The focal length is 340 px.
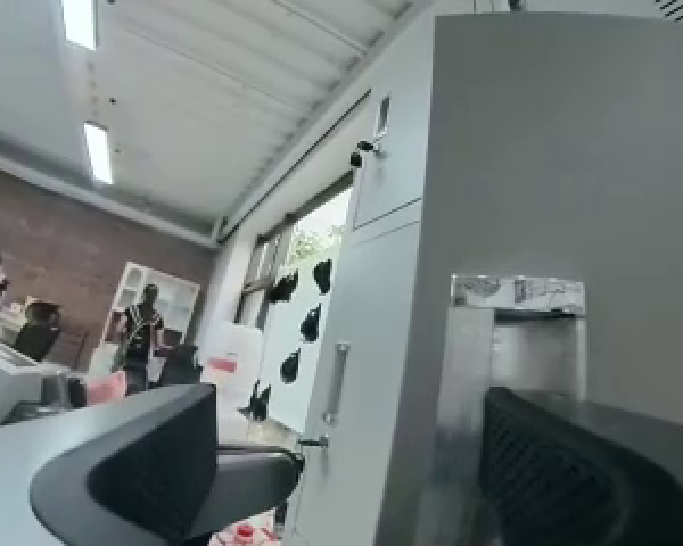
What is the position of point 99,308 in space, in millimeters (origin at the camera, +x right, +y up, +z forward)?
(-2991, -512, 3792)

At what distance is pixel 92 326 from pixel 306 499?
4.473m

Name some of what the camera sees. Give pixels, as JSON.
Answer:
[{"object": "open locker door", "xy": [654, 221]}]

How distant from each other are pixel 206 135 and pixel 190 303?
2.416 metres

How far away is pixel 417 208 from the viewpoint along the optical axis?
409 millimetres

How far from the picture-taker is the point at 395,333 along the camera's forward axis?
0.379 m

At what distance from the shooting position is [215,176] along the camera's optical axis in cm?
351.3

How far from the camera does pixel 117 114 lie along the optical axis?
8.630ft

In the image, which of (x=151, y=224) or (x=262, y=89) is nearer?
(x=262, y=89)

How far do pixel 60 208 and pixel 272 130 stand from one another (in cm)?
326.7

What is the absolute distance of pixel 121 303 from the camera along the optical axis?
12.817 ft

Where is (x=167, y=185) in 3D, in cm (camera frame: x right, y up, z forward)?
(-217.4, 104.4, 390.5)

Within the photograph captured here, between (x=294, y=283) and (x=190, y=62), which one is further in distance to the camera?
(x=294, y=283)

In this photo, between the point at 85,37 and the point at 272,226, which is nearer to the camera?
the point at 85,37

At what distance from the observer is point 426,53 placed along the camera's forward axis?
490 mm

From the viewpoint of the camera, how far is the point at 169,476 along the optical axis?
6.9cm

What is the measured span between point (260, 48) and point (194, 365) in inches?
87.23

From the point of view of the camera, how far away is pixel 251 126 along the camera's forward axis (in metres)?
2.612
